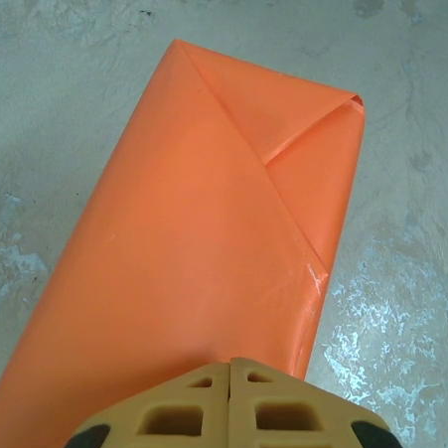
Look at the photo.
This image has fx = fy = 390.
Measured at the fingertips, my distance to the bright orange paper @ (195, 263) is 3 cm.
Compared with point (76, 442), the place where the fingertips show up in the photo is higher.
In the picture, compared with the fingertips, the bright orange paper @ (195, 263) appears higher.
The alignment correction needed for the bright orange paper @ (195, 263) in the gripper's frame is 1 cm to the left and 2 cm up.
